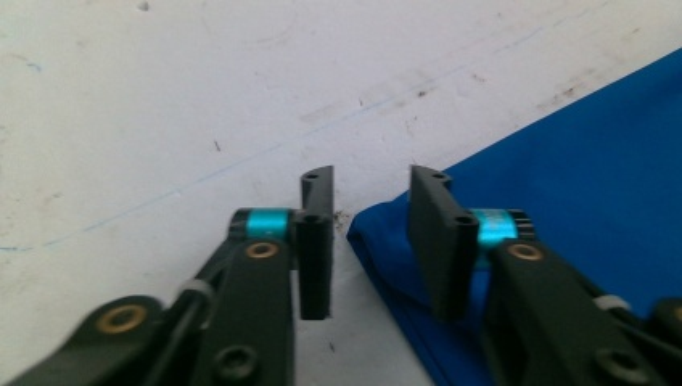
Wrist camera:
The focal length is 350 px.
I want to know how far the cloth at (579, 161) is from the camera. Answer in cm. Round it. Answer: ~15 centimetres.
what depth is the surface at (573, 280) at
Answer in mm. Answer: ~64 millimetres.
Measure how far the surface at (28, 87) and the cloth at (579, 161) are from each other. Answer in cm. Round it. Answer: ~24 centimetres.
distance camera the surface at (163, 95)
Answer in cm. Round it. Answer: ~15 centimetres.
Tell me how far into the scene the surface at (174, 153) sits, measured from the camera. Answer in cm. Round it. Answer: ~14 centimetres.
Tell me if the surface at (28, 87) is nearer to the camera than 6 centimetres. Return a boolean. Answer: False
